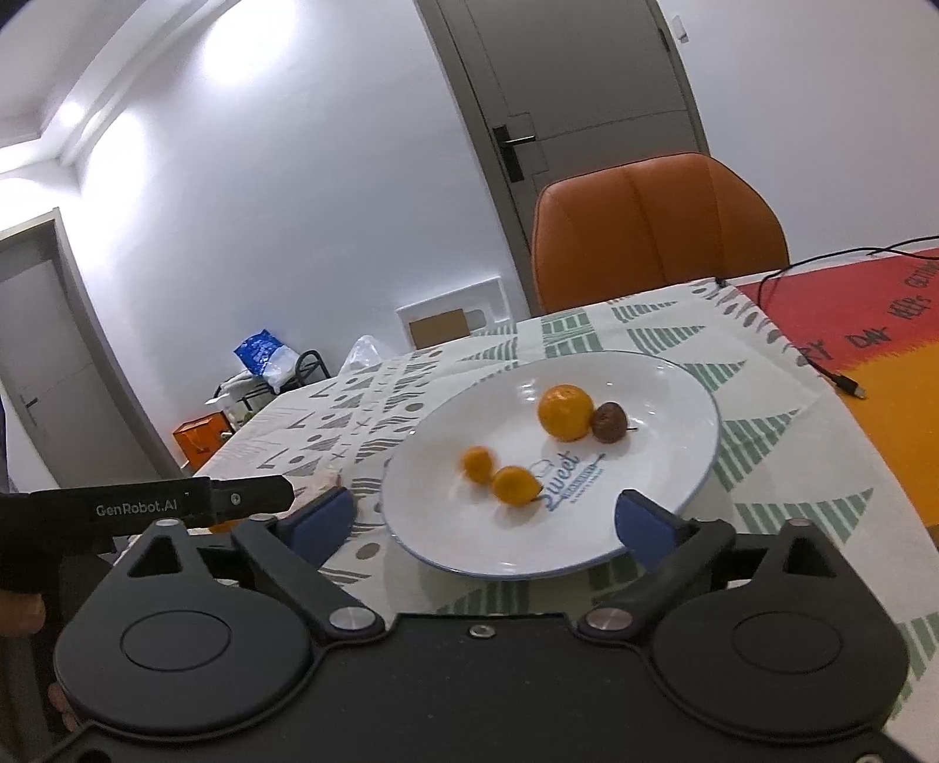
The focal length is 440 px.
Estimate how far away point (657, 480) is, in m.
0.226
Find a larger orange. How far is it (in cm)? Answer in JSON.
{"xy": [565, 412], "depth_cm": 28.6}
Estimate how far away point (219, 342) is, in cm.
205.4
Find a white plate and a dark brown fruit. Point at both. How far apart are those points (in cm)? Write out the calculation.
White plate: pixel (675, 388), depth ≈ 25.9 cm
Dark brown fruit: pixel (609, 423), depth ≈ 27.2 cm
Gap across the image ≈ 4.7 cm
Depth gap = 27.2 - 25.9 = 1.3 cm
Straight-line distance = sqrt(gap across the image^2 + depth gap^2) = sqrt(4.7^2 + 1.3^2) = 4.9 cm
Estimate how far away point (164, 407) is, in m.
2.321
